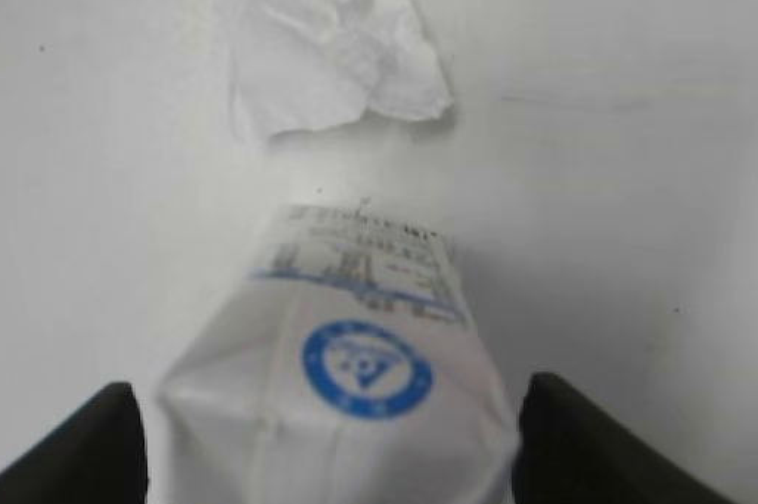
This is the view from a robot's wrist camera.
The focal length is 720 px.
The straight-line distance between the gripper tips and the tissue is 7.1 centimetres.
